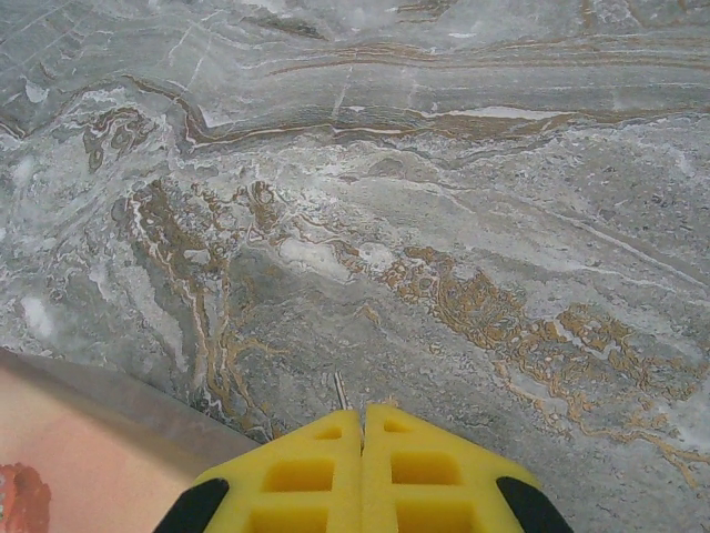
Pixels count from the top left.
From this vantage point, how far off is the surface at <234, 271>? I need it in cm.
21.3 centimeters.

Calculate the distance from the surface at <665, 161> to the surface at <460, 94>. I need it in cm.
9.7 centimeters.

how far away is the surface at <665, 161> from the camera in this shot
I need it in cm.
18.3 centimeters.

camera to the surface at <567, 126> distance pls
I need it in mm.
200 millimeters.

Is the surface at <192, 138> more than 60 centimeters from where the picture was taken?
No.

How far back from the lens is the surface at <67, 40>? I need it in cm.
32.6 centimeters.

